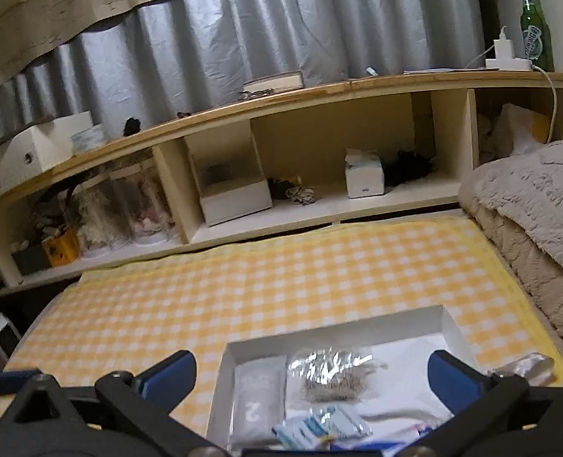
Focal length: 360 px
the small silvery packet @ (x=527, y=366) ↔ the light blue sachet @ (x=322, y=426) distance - 0.270 m
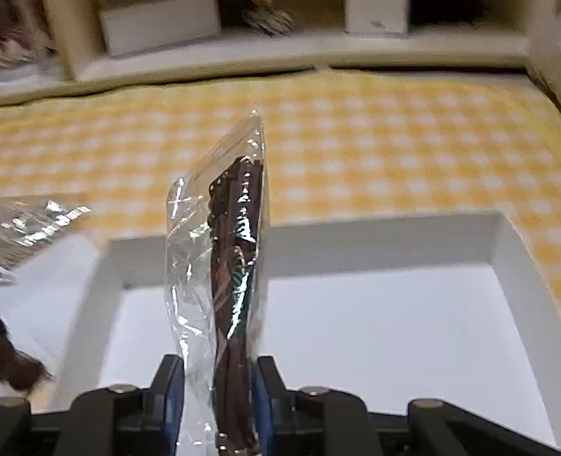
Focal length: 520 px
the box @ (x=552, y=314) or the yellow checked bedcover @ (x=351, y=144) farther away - the yellow checked bedcover
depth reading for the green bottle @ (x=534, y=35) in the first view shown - 0.678 m
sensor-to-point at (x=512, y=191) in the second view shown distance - 0.472 m
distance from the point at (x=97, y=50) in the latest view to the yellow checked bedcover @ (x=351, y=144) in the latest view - 0.449 m
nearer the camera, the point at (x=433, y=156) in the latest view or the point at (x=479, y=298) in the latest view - the point at (x=479, y=298) in the latest view
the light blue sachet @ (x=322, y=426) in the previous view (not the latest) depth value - 0.366 m
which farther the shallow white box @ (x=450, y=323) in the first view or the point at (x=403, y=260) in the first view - the point at (x=403, y=260) in the first view
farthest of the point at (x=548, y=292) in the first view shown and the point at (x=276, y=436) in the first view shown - the point at (x=548, y=292) in the first view shown
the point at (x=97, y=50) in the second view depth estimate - 0.741 m
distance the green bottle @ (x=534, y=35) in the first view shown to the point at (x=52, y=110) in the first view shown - 1.481 m
